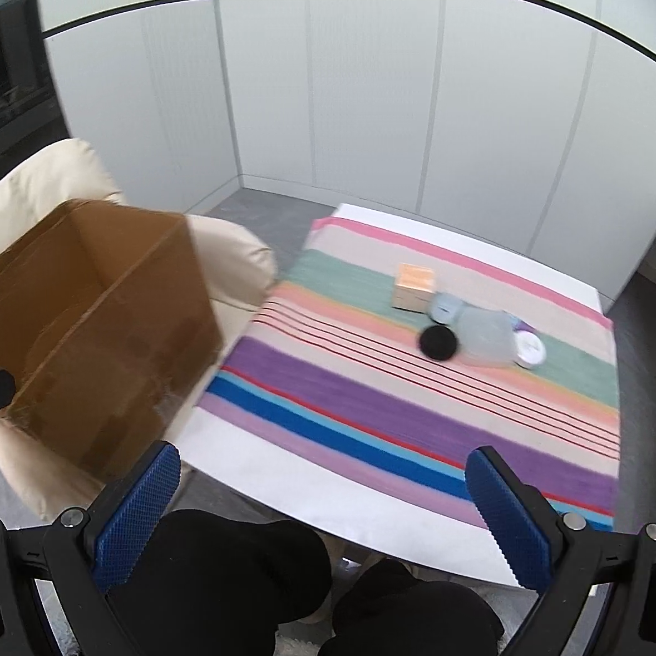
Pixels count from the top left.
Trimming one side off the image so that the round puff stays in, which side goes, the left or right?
left
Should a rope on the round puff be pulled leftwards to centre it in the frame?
yes
